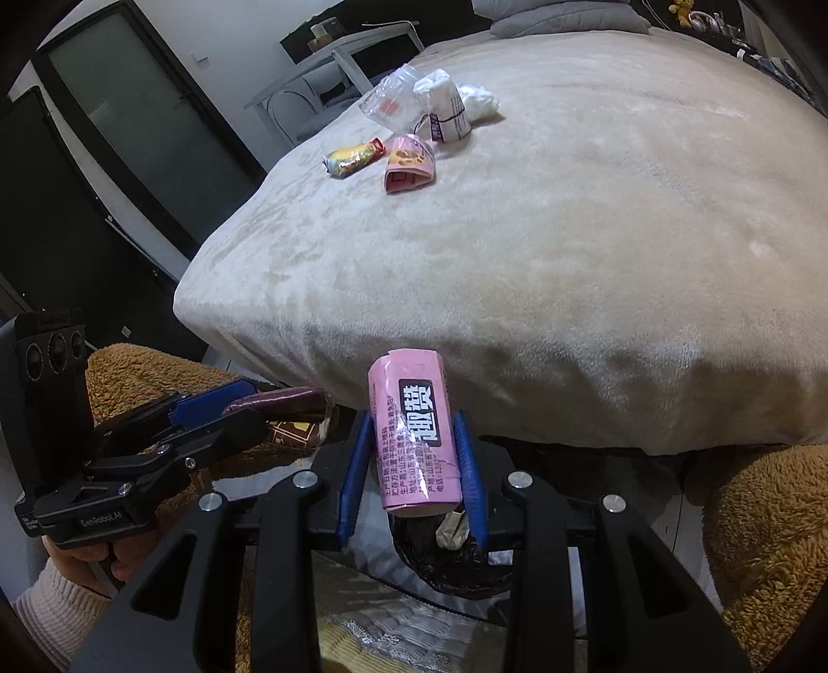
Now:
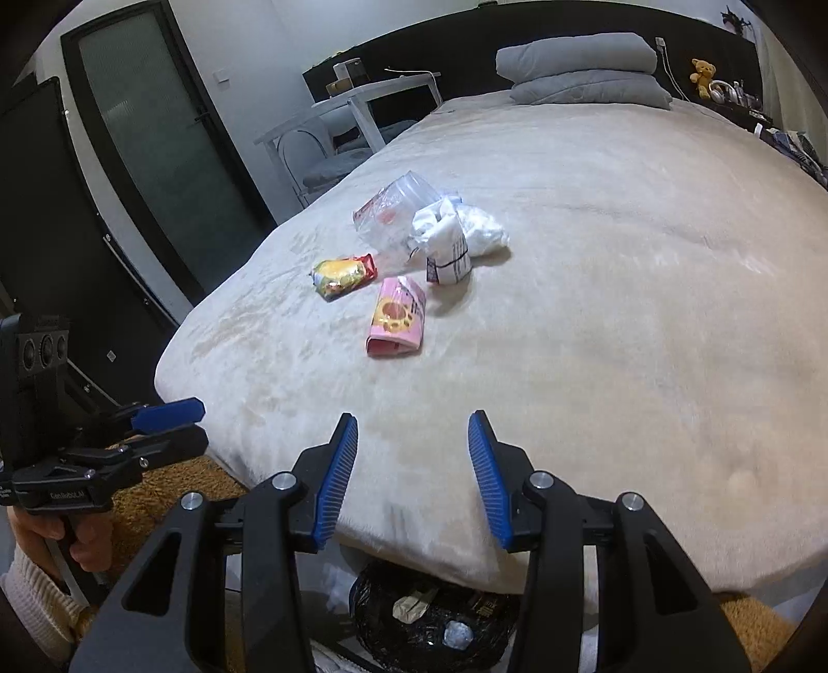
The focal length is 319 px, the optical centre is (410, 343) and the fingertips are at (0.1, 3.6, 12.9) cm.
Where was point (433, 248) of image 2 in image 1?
[434, 101]
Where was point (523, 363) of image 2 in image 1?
[529, 172]
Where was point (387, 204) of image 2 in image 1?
[388, 90]
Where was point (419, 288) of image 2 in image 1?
[426, 143]
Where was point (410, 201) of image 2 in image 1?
[409, 81]
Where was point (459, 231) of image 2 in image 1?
[454, 89]
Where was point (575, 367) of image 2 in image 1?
[575, 169]
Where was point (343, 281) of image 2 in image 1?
[355, 159]
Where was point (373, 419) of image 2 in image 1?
[398, 231]
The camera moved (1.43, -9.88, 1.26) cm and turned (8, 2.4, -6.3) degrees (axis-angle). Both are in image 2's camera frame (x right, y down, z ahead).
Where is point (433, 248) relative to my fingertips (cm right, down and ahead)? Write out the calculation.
Same point in image 1: (434, 101)
Lens distortion: too large to triangulate
Depth by eye ~ 21.8 cm
Right of the camera ~ 1.6 cm
Down from the camera ~ -6.8 cm
From the fingertips = (right, down, depth) - fingertips = (1.6, -6.8, 21.8) - (0.1, 3.6, 12.9) = (1.5, -10.4, 8.9) cm
Would closing now pinch that exact spot? no
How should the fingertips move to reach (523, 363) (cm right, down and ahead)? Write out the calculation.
Same point in image 1: (529, 172)
Lens distortion: too large to triangulate
Depth by eye ~ 19.8 cm
Right of the camera ~ 7.4 cm
Down from the camera ~ 1.3 cm
From the fingertips = (right, down, depth) - fingertips = (7.4, 1.3, 19.8) - (0.1, 3.6, 12.9) = (7.3, -2.3, 6.9) cm
Would closing now pinch that exact spot? no
